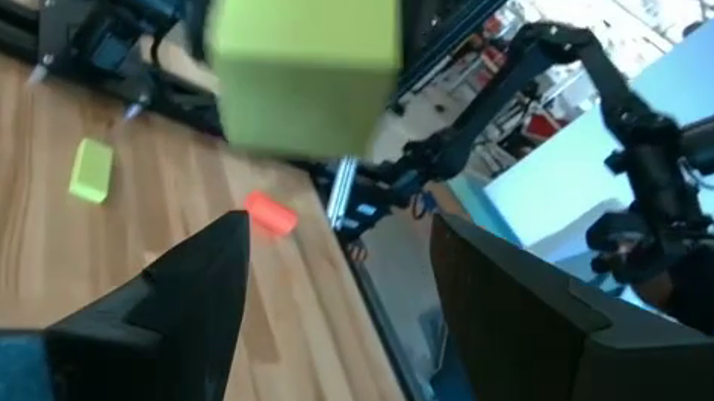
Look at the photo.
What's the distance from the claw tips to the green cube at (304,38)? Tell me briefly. From the end effector fingertips to the green cube at (304,38) it is 46 mm.
